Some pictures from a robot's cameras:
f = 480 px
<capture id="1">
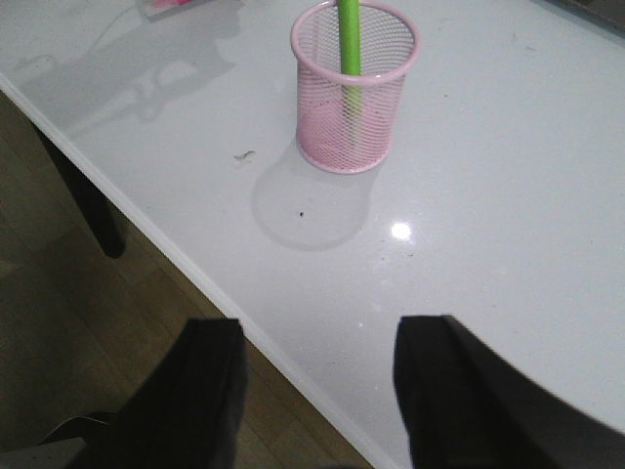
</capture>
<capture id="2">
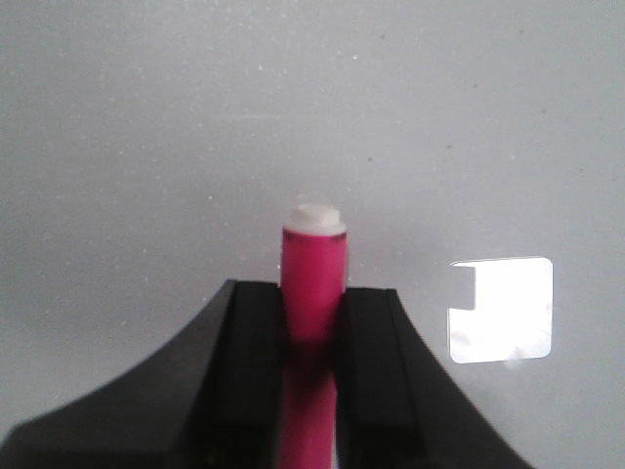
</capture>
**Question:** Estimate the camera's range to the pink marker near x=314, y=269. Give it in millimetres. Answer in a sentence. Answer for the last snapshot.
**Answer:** I'd say 105 millimetres.

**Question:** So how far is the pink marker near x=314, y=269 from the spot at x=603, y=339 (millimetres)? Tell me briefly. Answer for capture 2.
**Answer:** ~124 millimetres

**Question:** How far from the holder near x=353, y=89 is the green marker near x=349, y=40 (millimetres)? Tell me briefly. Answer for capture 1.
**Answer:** Roughly 57 millimetres in a straight line.

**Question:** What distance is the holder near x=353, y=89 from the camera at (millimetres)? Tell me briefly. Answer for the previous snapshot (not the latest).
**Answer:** 314 millimetres, roughly.

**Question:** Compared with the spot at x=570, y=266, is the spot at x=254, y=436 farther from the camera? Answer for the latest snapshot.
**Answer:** no

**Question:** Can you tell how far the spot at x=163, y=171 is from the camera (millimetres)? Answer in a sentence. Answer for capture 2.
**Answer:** It's about 157 millimetres away.

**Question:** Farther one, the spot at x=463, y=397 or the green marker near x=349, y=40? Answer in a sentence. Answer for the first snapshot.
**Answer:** The green marker near x=349, y=40 is the more distant one.

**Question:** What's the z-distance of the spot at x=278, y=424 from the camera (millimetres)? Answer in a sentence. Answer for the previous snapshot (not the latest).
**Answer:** The depth is 1005 millimetres.

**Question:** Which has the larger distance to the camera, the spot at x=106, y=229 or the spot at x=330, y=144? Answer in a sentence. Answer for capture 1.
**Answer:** The farther one is the spot at x=106, y=229.

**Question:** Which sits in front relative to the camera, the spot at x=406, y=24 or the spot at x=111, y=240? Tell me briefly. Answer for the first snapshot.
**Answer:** Looks like the spot at x=406, y=24.

